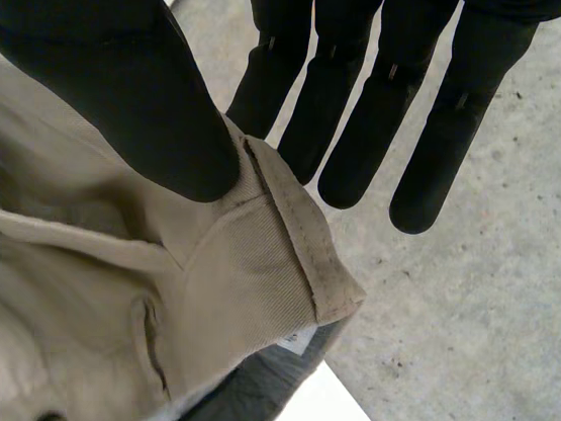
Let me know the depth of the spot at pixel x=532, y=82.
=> Estimated at 19.1 inches.
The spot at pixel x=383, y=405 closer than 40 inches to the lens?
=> Yes
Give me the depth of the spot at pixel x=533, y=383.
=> Around 17.0 inches.
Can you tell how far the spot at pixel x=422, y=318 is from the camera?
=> Somewhere near 19.7 inches.
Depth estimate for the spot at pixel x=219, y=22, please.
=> It's 30.0 inches away.
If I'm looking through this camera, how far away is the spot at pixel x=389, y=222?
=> It's 21.3 inches away.
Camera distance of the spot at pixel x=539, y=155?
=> Roughly 18.4 inches.
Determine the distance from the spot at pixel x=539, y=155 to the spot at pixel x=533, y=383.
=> Looks like 10.3 inches.
